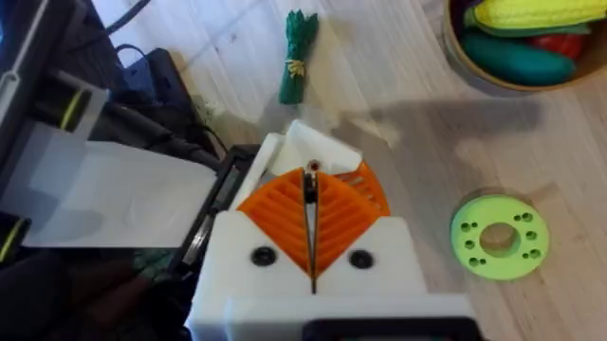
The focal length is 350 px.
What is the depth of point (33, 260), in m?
1.01
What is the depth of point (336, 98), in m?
0.39
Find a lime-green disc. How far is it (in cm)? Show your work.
Position in the image: (489, 209)
Endpoints: (499, 195), (499, 279)
Apparent size = 279 - 195 = 84 px
Actual size ~ 8.9 cm
Depth = focal length * actual size / apparent size = 350 * 8.9 / 84 = 37.1 cm
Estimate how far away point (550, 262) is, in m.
0.36
